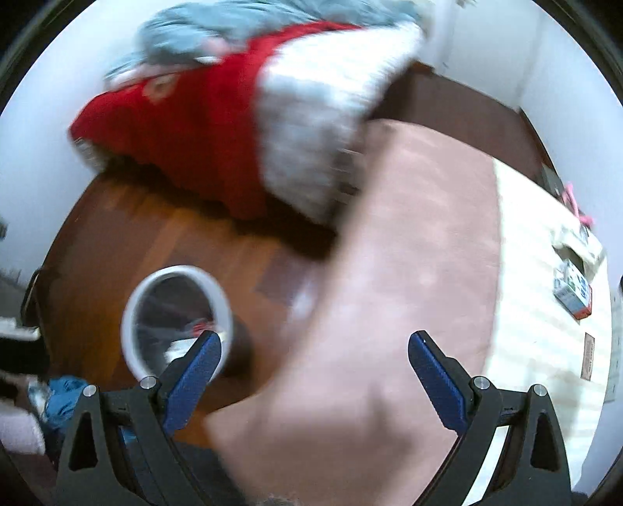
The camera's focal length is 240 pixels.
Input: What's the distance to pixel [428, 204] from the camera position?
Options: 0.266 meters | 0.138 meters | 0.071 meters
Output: 0.266 meters
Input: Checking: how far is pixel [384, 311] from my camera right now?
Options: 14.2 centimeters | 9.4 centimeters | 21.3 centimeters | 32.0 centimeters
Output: 21.3 centimeters
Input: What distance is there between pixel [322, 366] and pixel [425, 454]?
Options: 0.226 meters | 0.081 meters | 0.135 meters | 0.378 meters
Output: 0.135 meters
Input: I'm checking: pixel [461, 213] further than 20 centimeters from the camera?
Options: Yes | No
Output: Yes
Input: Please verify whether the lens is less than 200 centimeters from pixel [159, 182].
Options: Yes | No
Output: Yes
